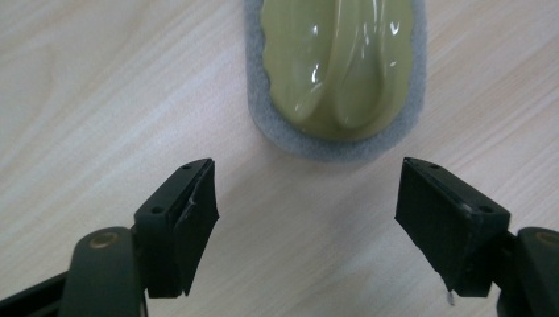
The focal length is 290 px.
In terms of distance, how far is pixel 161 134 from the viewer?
0.140 metres

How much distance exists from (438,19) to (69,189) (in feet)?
0.672

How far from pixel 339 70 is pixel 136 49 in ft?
0.326

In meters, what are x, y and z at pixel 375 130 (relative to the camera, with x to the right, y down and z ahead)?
(0.038, -0.012, 0.115)

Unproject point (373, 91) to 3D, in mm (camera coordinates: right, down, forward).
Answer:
(34, -24, 104)

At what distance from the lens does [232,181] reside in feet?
0.476

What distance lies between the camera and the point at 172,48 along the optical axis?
13.7 cm

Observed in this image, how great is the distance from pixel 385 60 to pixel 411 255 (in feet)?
0.358

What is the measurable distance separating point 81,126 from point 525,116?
23.1cm

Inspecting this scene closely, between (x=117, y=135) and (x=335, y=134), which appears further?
(x=117, y=135)

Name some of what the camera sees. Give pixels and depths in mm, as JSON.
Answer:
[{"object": "scrubbing sponge", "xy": [338, 73], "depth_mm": 98}]

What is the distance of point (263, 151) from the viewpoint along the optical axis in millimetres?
145

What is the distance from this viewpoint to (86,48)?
13.4cm

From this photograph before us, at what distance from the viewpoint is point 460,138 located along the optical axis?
0.153m

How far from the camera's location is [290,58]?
0.108 meters

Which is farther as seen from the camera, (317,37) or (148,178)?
(148,178)

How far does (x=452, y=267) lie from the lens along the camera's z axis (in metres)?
0.073

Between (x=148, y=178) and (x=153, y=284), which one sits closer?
(x=153, y=284)
